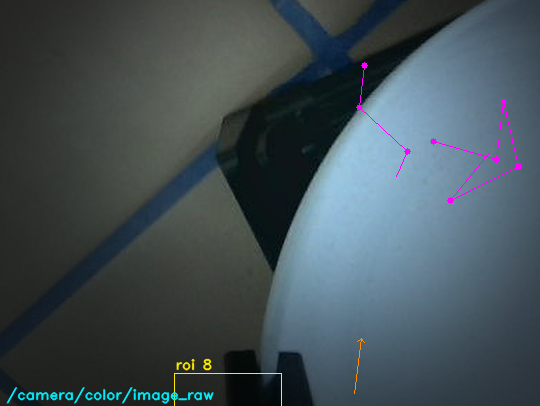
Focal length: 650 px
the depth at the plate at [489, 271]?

0.219 m

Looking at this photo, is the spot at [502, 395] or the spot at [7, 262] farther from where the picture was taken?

the spot at [7, 262]

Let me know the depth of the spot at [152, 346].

0.330 m

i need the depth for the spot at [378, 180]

0.201 m

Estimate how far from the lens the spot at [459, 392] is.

0.224 m

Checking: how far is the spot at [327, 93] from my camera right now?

0.246 m

